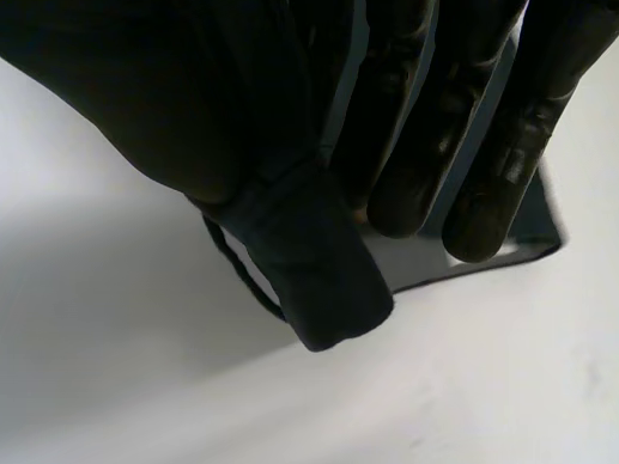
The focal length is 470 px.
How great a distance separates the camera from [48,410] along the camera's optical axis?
0.21 meters

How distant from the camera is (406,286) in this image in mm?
318

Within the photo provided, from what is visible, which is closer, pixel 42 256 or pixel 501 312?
pixel 42 256

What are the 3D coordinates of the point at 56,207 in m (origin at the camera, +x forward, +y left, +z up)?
(0.228, 0.120, 0.012)

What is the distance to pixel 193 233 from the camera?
25.7 centimetres

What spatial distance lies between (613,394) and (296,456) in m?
0.32

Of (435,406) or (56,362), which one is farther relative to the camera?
(435,406)

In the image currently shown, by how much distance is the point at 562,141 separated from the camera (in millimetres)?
461

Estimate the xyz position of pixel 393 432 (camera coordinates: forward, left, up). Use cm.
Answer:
(28.8, -5.2, -12.5)

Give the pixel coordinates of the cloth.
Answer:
(309, 263)

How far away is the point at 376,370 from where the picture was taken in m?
0.29

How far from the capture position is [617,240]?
18.58 inches

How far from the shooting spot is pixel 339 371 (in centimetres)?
28.0

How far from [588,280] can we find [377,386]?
0.26 m

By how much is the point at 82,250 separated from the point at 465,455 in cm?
27.1

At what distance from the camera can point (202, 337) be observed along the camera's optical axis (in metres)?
0.25

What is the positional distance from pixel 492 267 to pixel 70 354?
29.7 cm

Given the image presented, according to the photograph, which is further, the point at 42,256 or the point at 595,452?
the point at 595,452
